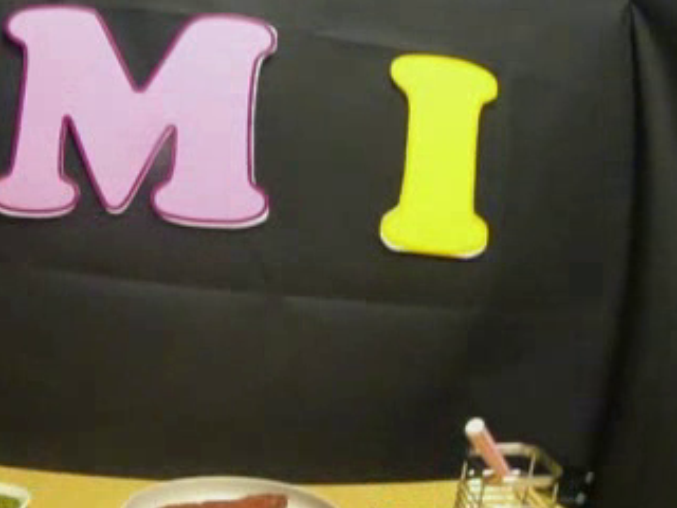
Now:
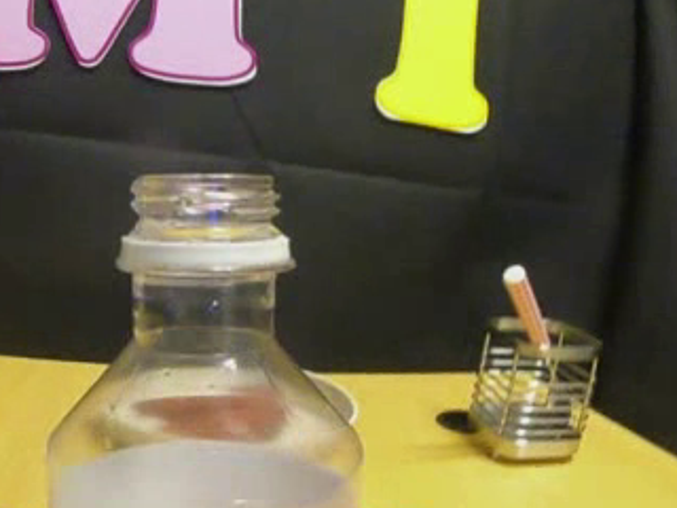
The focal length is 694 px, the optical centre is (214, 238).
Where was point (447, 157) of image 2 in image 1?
[449, 281]
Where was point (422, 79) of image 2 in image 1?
[424, 209]
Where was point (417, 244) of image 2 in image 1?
[421, 364]
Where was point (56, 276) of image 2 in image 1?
[92, 402]
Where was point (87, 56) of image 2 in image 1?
[114, 203]
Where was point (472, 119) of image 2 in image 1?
[473, 244]
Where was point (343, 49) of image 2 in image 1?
[349, 183]
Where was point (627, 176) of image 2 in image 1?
[626, 283]
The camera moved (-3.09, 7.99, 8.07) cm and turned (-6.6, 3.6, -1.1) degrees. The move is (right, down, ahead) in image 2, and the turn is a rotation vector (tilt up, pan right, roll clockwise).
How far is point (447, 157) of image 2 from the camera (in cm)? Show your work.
Same point in image 1: (449, 281)
Lens distortion: too large to triangulate
Estimated depth ~ 79.5 cm
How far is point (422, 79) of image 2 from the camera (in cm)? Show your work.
Same point in image 1: (424, 209)
Lens distortion: too large to triangulate
Estimated depth ~ 78.3 cm
